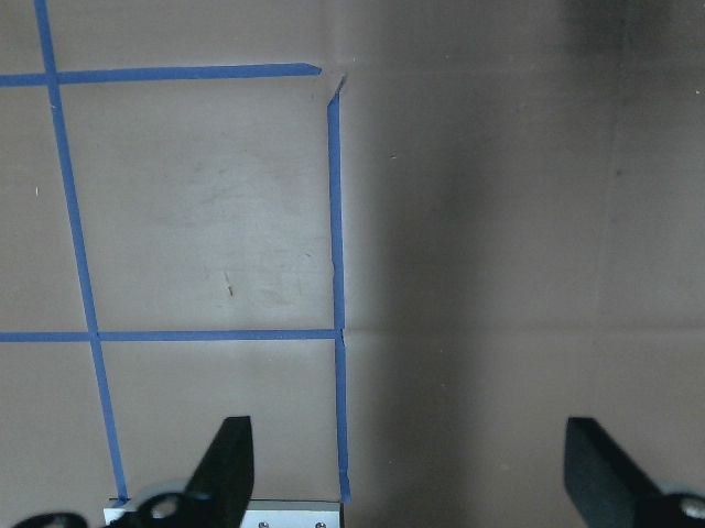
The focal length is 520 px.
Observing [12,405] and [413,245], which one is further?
[12,405]

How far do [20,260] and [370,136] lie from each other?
0.337 m

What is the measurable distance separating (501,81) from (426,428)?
325 millimetres

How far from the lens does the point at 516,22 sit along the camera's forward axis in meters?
0.405

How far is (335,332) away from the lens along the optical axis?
1.568 feet

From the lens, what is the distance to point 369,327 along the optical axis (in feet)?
1.566

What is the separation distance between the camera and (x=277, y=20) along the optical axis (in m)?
0.408

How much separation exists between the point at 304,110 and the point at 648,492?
38.3 cm

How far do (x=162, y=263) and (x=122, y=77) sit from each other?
16.0cm

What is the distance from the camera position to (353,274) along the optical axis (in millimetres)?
464

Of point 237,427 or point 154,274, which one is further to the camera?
point 154,274

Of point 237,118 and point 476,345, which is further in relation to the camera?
point 476,345

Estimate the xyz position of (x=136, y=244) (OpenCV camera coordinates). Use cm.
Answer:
(-20.2, -1.7, 46.1)

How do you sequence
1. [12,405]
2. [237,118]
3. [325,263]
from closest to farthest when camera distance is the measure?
1. [237,118]
2. [325,263]
3. [12,405]

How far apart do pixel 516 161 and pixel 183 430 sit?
406mm

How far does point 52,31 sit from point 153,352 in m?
0.288

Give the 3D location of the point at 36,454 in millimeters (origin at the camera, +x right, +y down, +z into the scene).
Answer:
(-334, 197, 526)

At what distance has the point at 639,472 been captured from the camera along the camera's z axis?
10.7 cm

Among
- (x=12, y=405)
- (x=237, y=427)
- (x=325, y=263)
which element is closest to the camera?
(x=237, y=427)

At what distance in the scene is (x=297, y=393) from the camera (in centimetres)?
49.7

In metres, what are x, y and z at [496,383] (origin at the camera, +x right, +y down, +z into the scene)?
(0.128, 0.114, 0.490)

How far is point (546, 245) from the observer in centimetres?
45.3

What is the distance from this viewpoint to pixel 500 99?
0.421 m
